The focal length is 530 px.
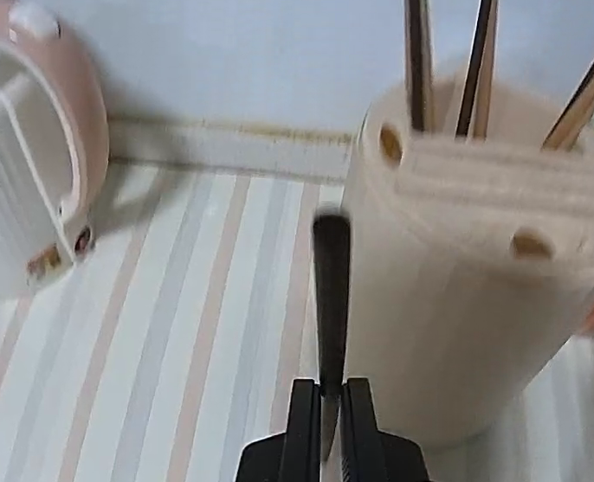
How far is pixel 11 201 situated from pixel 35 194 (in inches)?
0.79

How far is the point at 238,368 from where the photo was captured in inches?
15.33

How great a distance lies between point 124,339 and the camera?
15.63 inches

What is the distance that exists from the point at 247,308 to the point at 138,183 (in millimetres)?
175

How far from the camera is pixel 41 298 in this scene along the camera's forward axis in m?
0.415

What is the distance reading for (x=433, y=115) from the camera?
10.14 inches

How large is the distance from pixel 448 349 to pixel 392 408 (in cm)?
8.6

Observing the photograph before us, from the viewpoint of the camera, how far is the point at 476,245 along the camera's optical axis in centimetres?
20.6

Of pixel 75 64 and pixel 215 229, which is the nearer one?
pixel 75 64

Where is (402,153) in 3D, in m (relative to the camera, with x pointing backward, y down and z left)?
(-0.236, -0.040, -0.048)

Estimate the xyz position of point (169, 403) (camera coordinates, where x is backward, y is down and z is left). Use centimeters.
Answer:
(-36.8, 11.9, 9.5)

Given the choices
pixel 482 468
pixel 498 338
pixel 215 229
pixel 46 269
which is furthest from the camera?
pixel 215 229

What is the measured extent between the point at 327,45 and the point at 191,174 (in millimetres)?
186

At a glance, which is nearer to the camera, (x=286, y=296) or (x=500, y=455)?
(x=500, y=455)

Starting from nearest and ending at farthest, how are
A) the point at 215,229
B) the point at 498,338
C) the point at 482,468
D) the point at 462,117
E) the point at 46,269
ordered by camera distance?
the point at 498,338
the point at 462,117
the point at 482,468
the point at 46,269
the point at 215,229

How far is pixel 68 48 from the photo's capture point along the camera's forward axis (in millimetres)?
279

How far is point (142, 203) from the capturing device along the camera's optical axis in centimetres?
48.1

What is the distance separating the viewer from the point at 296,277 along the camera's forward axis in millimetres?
441

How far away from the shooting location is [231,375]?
385 millimetres

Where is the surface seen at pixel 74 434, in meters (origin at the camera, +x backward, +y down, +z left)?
(-0.347, 0.141, 0.166)

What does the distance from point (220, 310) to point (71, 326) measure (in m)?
0.125

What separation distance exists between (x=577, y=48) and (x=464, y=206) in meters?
0.255

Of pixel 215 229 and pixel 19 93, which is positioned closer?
pixel 19 93
